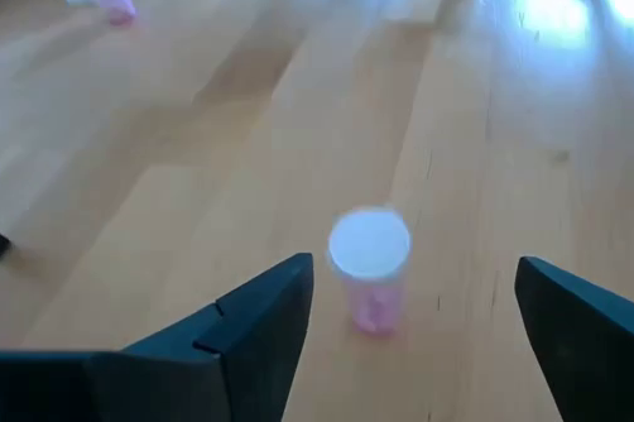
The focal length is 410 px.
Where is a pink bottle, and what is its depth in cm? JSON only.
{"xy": [370, 239], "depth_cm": 13.4}
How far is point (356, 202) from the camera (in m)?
0.218
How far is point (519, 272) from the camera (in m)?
0.100
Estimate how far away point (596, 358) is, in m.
0.070
